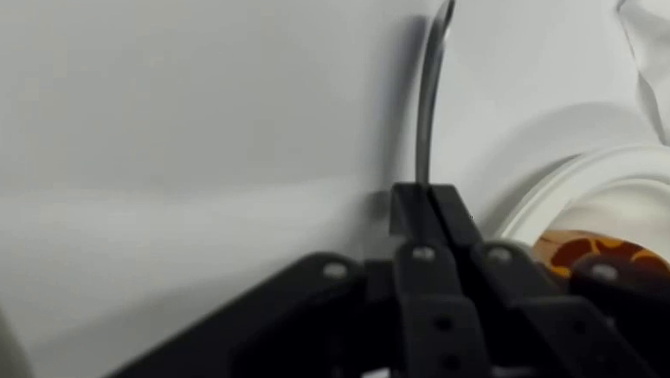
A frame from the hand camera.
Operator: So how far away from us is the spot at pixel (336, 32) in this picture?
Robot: 16.7 centimetres.
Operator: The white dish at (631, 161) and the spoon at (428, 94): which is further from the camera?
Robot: The white dish.
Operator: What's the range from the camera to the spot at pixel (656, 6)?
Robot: 21.8 centimetres.
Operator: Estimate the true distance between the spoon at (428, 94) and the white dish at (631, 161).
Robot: 8.2 centimetres.
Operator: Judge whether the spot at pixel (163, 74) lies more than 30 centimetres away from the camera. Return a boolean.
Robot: False
